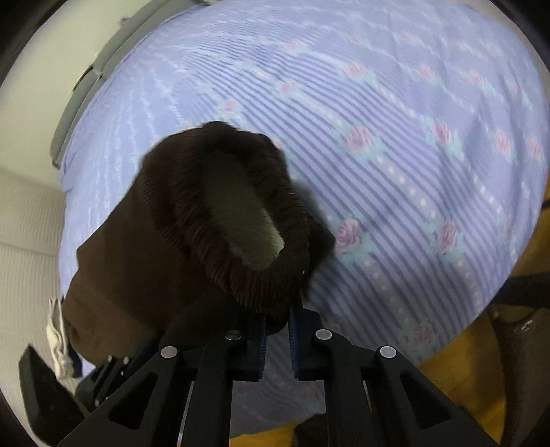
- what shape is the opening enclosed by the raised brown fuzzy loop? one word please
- oval
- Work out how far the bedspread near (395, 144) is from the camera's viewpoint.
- 4.4in
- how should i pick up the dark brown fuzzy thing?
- pinch a fold of it gently and lift slowly so the soft material doesn't snag.
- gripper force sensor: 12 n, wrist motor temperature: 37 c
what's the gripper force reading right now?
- the gripper force sensor reads 12 n.
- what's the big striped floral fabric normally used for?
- covering a bed
